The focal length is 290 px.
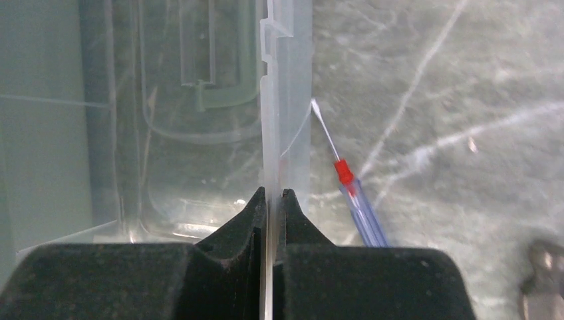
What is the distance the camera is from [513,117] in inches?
6.76

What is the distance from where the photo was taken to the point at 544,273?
16.2 centimetres

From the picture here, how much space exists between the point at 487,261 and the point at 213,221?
209 millimetres

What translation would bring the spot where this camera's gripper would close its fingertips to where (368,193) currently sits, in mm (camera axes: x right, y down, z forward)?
(64, 6, 57)

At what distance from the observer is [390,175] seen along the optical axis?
0.656ft

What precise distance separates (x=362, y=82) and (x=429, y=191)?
0.086 meters

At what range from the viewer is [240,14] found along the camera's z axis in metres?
0.227

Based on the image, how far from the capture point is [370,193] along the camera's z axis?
0.206 meters

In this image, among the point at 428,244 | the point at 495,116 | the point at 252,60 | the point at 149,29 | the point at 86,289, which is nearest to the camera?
the point at 86,289

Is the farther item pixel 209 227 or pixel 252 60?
pixel 209 227

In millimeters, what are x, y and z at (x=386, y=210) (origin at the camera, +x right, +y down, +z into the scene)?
(70, 36, 204)

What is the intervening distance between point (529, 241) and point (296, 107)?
17.0cm

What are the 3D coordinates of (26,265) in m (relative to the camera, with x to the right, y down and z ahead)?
(-0.030, 0.012, 0.033)

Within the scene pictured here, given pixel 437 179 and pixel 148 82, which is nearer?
pixel 437 179

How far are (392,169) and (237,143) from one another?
0.401 ft

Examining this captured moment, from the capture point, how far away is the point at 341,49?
0.665 ft

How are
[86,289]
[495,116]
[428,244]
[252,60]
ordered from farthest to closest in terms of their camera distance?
1. [252,60]
2. [428,244]
3. [495,116]
4. [86,289]

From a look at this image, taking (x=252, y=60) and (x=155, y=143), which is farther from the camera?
(x=155, y=143)

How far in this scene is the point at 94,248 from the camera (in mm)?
34

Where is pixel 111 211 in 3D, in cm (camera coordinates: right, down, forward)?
(-18.8, 5.6, 30.6)

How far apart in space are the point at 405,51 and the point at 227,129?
0.146m

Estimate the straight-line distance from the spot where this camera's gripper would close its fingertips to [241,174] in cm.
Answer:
9.8

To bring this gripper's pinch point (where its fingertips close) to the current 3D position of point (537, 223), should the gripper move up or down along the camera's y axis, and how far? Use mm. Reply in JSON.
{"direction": "down", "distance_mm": 21}

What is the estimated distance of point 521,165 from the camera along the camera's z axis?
173mm

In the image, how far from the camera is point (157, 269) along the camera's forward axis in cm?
3.2

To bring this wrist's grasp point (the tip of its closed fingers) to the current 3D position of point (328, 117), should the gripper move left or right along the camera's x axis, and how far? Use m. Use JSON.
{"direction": "right", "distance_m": 0.036}

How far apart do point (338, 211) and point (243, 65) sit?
0.448ft
